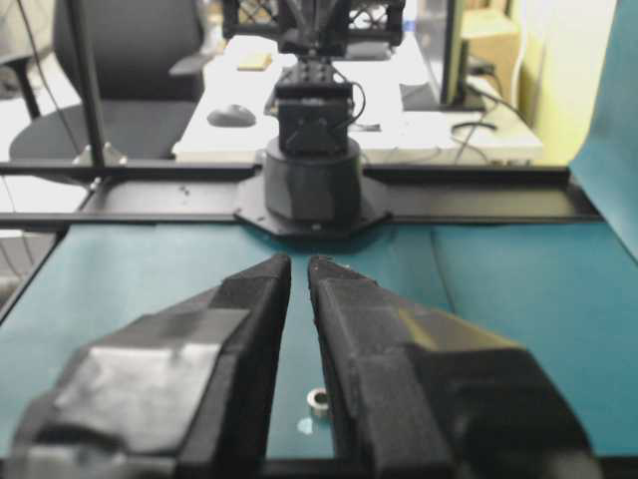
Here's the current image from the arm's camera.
> What's the spatial distance between the dark office chair at column 131, row 50 and the white office desk at column 420, row 131? Report lengths in meters.
1.102
> What's the spatial distance between the surface at column 91, row 224 and the computer mouse at column 230, row 116? Report lengths in meters.
0.507
> What's the spatial distance between the surface at column 93, row 198 and the surface at column 518, row 78? Report lengths in meters.
1.619
